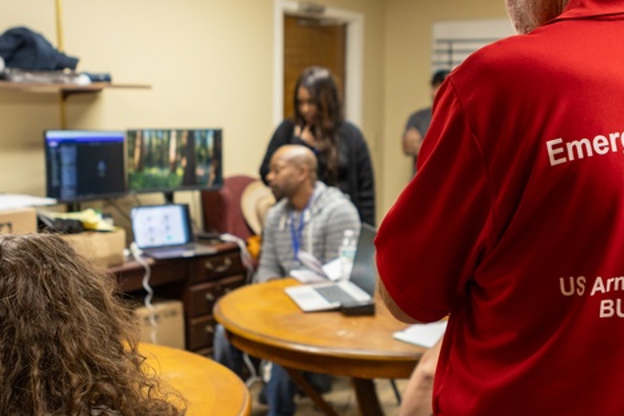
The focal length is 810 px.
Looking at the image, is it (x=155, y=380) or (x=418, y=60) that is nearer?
(x=155, y=380)

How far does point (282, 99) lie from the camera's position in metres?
5.66

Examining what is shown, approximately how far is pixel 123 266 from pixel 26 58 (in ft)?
3.49

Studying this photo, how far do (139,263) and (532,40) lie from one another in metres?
3.42

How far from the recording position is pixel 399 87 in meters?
6.66

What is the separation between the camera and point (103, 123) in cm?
445

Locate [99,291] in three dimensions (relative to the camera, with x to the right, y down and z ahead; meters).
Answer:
(-0.33, 0.13, 1.27)

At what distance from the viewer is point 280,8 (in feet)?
18.2

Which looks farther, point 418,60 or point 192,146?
point 418,60

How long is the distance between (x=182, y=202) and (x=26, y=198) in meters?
1.22

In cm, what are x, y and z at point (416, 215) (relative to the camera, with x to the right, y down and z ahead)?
(11, 1, 87)

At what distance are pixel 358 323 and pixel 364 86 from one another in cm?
411

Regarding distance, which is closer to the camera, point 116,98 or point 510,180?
point 510,180

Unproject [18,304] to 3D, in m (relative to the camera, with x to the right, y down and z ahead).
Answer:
(-0.41, 0.14, 1.15)

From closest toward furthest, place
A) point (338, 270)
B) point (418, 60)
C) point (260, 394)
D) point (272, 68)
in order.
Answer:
point (338, 270)
point (260, 394)
point (272, 68)
point (418, 60)

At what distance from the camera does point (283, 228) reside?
3.53 meters

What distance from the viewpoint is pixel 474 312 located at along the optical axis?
89 cm

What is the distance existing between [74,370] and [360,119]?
5.47 m

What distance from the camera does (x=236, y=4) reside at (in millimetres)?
5195

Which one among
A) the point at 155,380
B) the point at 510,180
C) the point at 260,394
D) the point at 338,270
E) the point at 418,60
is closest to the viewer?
the point at 510,180

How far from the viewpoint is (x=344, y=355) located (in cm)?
234

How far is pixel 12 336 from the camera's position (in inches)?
45.0

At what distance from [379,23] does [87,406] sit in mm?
5870
